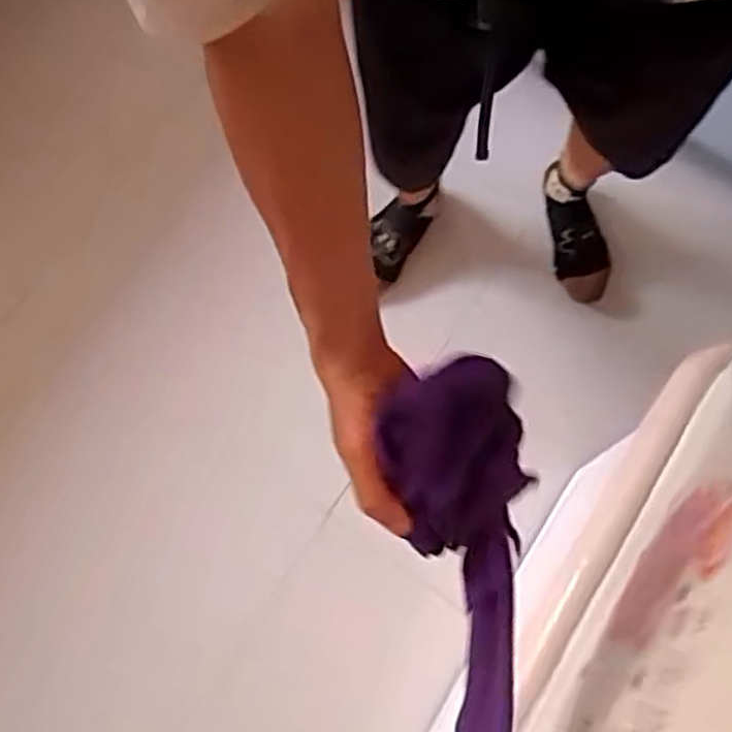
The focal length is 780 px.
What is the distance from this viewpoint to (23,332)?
4.738ft

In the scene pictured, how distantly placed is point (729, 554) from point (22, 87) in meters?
1.611

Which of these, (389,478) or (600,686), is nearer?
(389,478)

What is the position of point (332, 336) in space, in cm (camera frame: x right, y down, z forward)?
(-2.1, -1.9, 48.5)

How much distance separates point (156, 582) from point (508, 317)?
2.249 ft

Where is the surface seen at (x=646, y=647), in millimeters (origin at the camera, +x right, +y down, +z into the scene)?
(169, 171, 490)

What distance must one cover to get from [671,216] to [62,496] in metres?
1.005

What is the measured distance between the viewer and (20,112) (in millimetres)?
1598

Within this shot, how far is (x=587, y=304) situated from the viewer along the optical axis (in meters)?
1.230

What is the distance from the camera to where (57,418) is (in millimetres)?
1288

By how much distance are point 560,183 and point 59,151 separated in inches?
43.75

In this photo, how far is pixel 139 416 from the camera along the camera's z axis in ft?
4.292

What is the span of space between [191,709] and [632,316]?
0.899m

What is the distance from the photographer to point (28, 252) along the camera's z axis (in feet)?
5.197

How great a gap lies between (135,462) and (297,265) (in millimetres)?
862

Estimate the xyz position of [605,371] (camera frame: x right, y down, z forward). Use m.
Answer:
(0.360, 0.008, 1.212)

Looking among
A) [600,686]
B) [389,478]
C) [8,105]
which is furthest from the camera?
[8,105]

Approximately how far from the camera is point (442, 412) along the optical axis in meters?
0.479

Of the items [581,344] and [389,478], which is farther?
[581,344]

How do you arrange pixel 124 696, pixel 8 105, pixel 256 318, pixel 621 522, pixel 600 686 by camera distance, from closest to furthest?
pixel 600 686 → pixel 621 522 → pixel 124 696 → pixel 256 318 → pixel 8 105

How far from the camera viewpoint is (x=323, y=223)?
462mm

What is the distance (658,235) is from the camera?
1.174 metres

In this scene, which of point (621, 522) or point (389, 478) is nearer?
point (389, 478)
